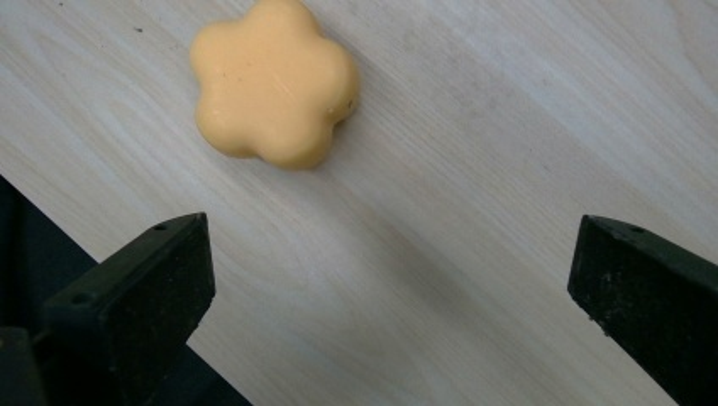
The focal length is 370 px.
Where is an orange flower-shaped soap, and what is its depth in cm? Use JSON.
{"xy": [278, 76], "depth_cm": 12.8}
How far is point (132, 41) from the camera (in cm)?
17.1
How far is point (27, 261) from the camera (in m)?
0.183
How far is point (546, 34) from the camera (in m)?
0.154
